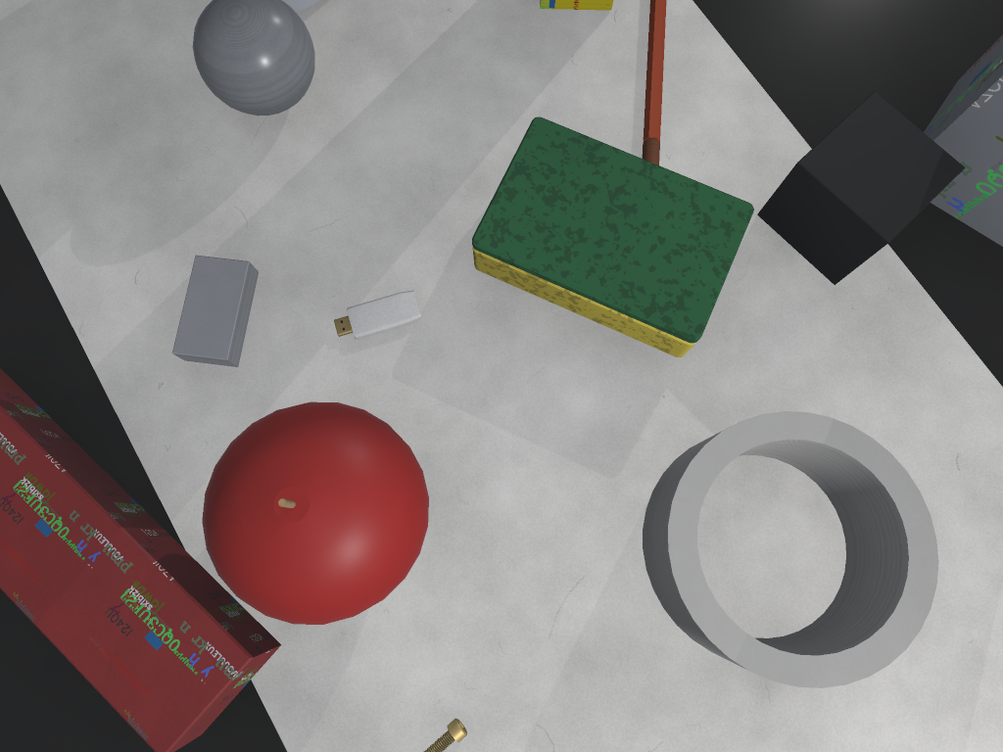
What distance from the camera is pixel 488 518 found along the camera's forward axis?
308 mm

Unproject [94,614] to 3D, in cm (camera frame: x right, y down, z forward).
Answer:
(-15.0, 8.8, 26.4)

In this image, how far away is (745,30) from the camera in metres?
0.366

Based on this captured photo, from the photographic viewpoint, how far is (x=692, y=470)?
265mm

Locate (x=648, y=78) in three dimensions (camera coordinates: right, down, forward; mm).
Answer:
(72, -145, 351)

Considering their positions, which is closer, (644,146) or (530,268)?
(530,268)

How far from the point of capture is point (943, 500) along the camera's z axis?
1.016 ft

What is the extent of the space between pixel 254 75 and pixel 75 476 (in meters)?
0.182

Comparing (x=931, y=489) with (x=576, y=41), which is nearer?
(x=931, y=489)

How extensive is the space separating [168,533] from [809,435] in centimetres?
26.5

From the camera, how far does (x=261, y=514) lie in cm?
23.5

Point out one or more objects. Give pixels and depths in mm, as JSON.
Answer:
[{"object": "ball", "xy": [254, 55], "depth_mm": 307}, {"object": "sponge", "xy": [610, 236], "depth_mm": 305}]

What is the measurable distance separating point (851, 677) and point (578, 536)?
112mm

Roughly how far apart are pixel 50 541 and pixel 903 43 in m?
0.450

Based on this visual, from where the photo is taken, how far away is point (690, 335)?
0.295 m

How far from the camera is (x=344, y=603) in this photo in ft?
0.804

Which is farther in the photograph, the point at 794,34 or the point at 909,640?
the point at 794,34

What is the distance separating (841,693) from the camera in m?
0.292
